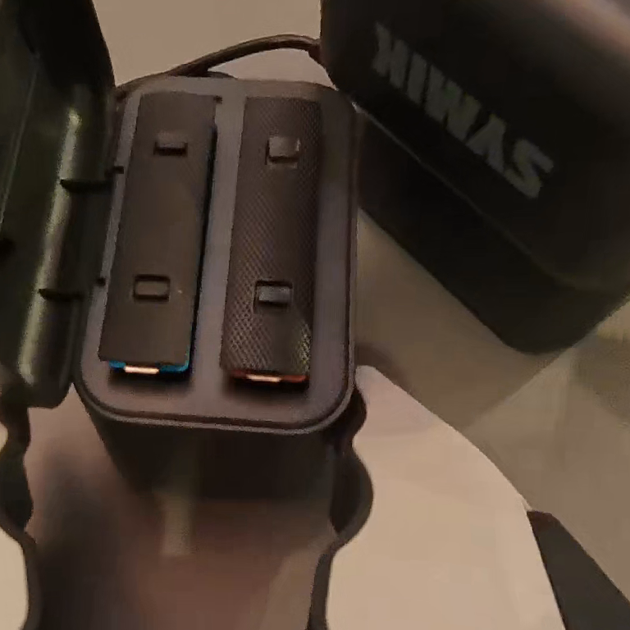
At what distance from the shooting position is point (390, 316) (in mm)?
177

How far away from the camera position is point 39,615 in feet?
0.212

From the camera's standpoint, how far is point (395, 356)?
17.2 cm

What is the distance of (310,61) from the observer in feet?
0.718

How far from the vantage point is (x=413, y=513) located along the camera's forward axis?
0.090 meters

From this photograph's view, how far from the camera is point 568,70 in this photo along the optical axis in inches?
4.02

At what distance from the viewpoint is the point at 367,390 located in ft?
0.391
